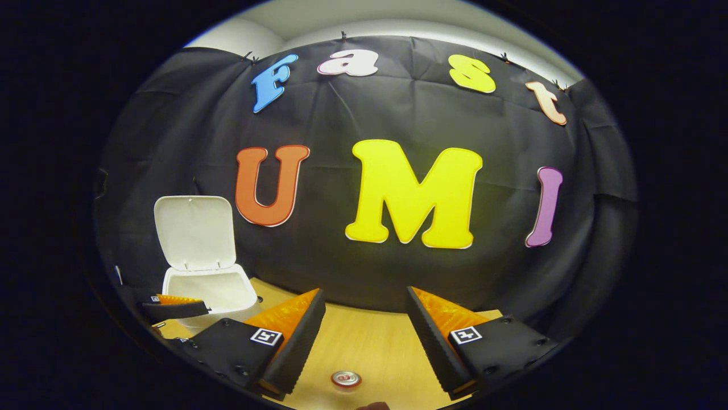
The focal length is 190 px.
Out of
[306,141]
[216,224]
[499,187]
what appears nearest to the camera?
[216,224]

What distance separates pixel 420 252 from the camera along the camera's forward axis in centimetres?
51.9

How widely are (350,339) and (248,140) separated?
3.192 feet

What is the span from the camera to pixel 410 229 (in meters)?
0.515

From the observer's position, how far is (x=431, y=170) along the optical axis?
0.491m

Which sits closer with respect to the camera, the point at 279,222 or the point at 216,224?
the point at 216,224

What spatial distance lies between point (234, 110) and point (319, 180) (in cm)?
80.3

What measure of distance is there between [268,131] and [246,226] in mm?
460

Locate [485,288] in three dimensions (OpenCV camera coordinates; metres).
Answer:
(0.442, 0.324, 0.501)

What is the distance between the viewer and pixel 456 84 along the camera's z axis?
46.2cm

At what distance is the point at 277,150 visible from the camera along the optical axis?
0.600 m

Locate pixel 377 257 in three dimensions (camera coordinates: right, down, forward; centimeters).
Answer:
(3.9, 16.5, 54.9)

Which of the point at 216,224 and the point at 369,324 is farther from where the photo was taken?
the point at 369,324

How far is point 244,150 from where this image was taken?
0.639 meters

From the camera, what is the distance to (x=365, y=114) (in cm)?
52.6

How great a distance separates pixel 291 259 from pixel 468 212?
2.066 ft

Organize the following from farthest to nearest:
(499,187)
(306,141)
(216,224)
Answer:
1. (306,141)
2. (499,187)
3. (216,224)

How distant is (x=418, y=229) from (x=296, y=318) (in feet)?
1.530

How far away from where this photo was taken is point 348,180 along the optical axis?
1.782ft

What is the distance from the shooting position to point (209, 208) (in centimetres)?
28.8

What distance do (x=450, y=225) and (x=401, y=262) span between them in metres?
0.198

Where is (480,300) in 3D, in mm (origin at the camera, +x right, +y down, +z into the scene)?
(447, 395, 517)
